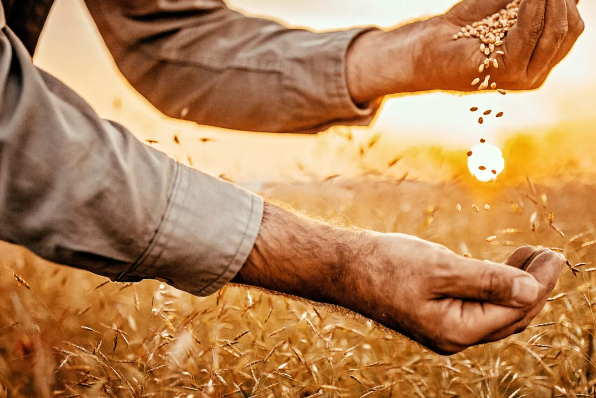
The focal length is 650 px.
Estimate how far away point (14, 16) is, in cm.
57.5
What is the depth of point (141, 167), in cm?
45.7
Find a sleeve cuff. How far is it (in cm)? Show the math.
Location: (201, 234)
Endpoints: (164, 280), (239, 188)
Apparent size = sqrt((239 - 164)^2 + (280 - 188)^2) = 119 px
Physical size: about 8.7 cm
Distance = focal length * physical size / apparent size = 650 * 8.7 / 119 = 47.5 cm
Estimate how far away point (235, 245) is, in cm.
47.9
